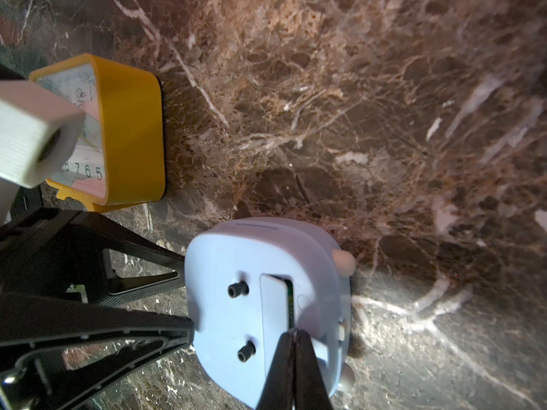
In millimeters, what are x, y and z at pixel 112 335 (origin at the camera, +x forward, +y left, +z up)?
(116, 77, -59)

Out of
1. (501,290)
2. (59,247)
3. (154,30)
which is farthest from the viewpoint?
(154,30)

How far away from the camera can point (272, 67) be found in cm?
13.2

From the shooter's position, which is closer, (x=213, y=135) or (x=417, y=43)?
(x=417, y=43)

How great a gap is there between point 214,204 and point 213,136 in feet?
0.15

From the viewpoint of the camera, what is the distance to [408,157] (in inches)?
3.87

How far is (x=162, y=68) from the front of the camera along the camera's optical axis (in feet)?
0.61

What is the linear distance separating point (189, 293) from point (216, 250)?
0.122ft

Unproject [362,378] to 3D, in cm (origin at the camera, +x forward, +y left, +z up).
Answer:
(12.3, -5.0, -9.1)

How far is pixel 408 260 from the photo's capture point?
103 millimetres

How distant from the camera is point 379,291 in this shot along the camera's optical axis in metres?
0.11

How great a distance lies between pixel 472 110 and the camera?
84mm

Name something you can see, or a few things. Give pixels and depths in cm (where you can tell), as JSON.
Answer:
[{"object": "white printed block", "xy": [8, 132]}, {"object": "battery cover", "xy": [274, 309], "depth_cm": 9.8}, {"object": "blue alarm clock", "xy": [215, 284], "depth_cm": 11.7}]

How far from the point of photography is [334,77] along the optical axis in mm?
113

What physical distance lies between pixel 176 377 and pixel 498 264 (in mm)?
284

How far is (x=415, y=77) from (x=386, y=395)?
147 millimetres

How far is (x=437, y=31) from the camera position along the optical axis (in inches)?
3.44

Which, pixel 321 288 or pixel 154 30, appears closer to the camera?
pixel 321 288
